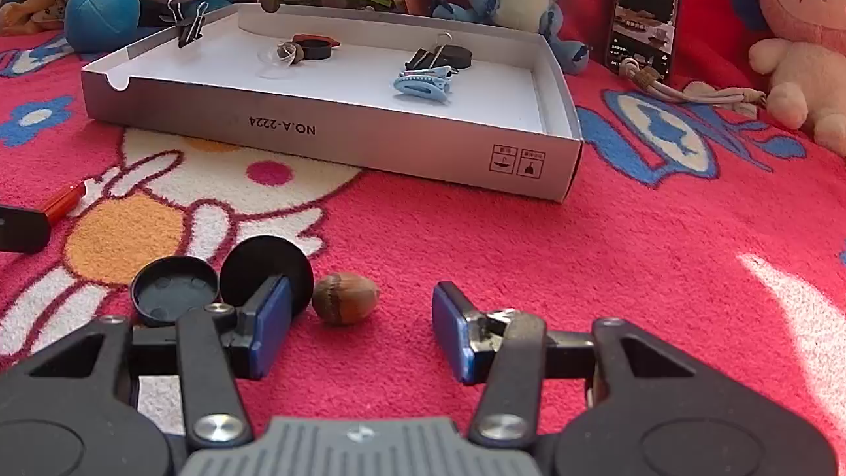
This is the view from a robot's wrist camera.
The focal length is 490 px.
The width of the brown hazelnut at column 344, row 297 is 2.3 centimeters.
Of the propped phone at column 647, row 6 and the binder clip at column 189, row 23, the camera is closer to the binder clip.
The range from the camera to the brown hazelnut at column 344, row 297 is 16.1 centimeters.
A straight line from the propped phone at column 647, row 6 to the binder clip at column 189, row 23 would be 46.0 centimeters long.
